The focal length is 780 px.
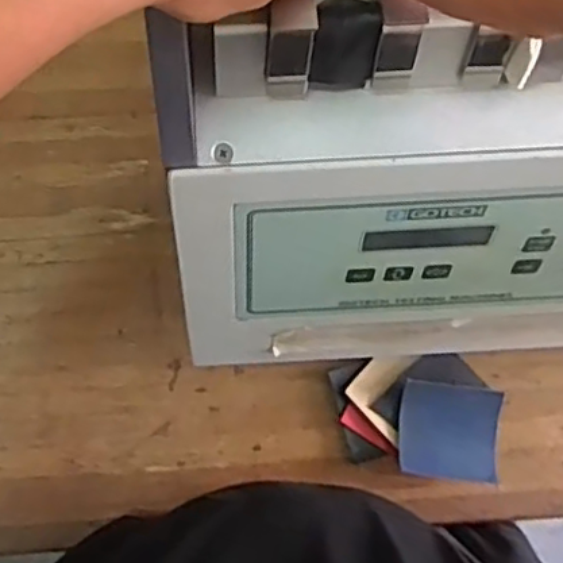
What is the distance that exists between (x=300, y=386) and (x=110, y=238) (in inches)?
7.20

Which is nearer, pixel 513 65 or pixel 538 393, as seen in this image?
pixel 513 65

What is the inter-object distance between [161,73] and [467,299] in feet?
0.847

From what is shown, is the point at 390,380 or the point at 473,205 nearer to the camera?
the point at 473,205

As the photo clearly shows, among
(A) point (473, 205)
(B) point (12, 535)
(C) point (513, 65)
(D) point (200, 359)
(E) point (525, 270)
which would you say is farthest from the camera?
(B) point (12, 535)

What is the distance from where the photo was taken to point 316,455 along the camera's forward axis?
1.982 ft

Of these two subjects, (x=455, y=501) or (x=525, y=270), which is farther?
(x=455, y=501)

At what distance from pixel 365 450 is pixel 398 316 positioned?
0.452ft

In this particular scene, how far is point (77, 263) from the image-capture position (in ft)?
1.981

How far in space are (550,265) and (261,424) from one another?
247mm

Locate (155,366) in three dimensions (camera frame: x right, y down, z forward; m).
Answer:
(-0.095, 0.061, 0.600)

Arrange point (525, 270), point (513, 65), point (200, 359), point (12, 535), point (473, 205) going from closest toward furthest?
point (513, 65)
point (473, 205)
point (525, 270)
point (200, 359)
point (12, 535)

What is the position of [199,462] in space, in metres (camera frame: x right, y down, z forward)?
(-0.061, 0.128, 0.597)

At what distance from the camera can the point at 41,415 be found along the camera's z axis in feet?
1.949

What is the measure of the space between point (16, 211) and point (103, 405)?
16.2cm

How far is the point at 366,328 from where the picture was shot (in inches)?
20.28

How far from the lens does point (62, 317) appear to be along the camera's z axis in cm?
60.4

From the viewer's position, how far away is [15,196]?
60.0 cm

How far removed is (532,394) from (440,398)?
77 mm

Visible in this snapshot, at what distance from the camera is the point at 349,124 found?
1.225 feet

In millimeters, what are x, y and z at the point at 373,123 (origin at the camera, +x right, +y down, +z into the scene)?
(44, -77, 375)

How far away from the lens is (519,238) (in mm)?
435

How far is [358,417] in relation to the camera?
59.6 centimetres
